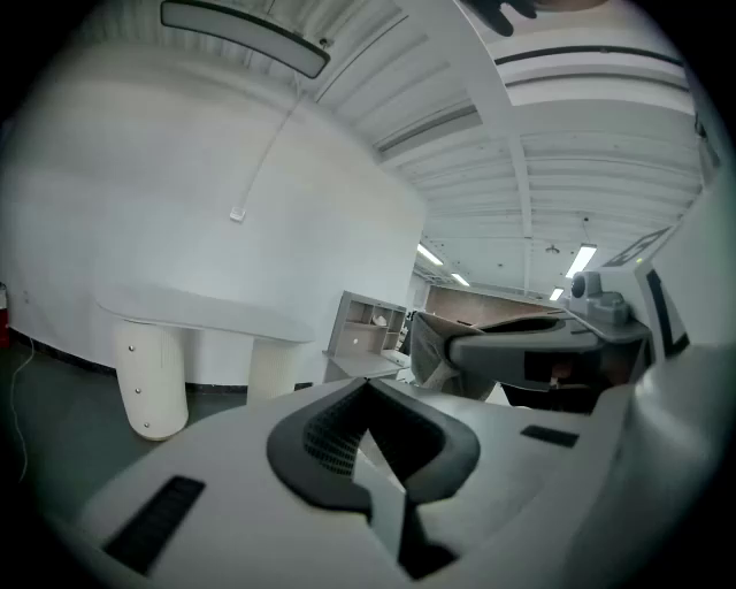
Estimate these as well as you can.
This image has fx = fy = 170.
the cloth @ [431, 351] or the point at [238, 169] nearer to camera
The cloth @ [431, 351].

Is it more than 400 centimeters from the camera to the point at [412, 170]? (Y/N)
N.

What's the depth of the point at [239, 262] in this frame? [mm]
Approximately 1043 millimeters.

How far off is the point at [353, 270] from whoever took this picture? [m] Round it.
Approximately 1.68 meters.

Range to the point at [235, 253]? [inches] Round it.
Approximately 40 inches.

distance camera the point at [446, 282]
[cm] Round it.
Approximately 588 centimeters.

